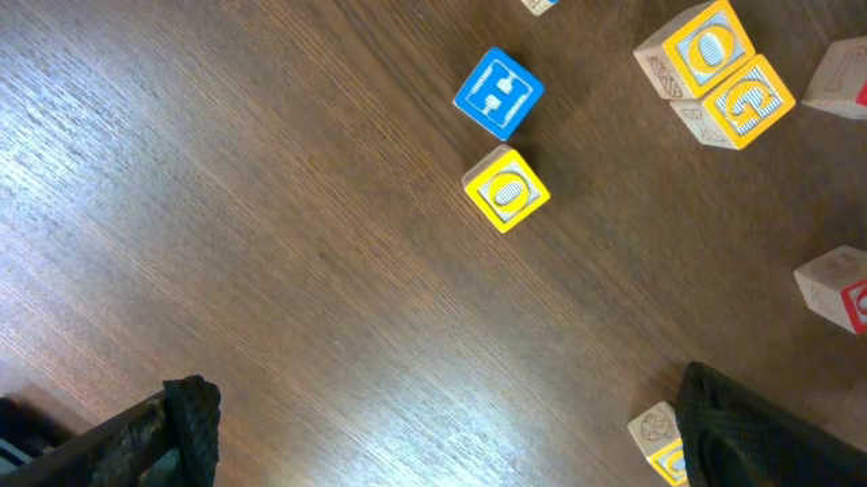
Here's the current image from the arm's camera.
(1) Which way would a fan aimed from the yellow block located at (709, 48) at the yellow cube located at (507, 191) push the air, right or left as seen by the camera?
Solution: Left.
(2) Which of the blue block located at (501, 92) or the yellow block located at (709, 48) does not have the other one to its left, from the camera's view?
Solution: The blue block.
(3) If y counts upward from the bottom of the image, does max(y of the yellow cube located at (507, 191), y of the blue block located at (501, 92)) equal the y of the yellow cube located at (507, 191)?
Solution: No.
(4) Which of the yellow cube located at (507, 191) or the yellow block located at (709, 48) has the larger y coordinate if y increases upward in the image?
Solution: The yellow block.
